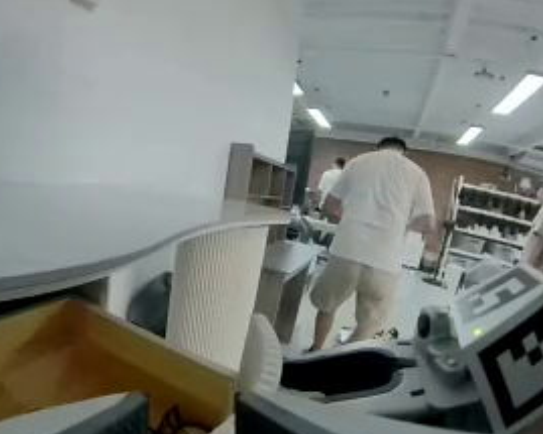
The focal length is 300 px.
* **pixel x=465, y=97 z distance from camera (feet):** 14
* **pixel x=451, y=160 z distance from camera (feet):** 19
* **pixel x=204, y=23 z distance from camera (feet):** 4
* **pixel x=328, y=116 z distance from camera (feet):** 19
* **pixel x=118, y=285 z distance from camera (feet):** 3
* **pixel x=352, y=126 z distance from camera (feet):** 19
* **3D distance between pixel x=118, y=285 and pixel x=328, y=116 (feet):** 18
